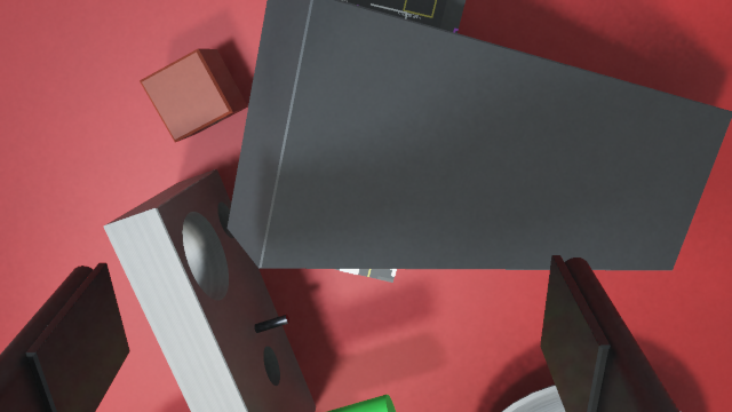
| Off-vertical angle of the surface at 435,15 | 90° |
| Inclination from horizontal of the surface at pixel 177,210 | 90° |
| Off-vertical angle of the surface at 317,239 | 58° |
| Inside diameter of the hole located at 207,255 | 0.039 m |
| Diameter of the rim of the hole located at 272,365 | 0.019 m |
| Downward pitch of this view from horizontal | 75° |
